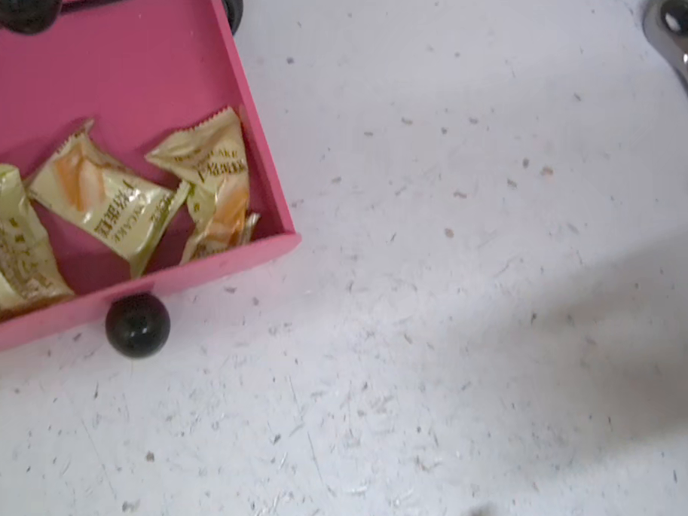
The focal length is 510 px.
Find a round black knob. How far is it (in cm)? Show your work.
Pixel: (138, 319)
Edge pixels: (106, 332), (170, 321)
Apparent size = √((170 - 106)² + (332 - 321)²) = 65 px
True size ≈ 3.0 cm
Distance = focal length × true size / apparent size = 510 × 3.0 / 65 = 23.5 cm
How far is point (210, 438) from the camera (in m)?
0.26
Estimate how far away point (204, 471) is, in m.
0.26
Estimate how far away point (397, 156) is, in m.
0.30
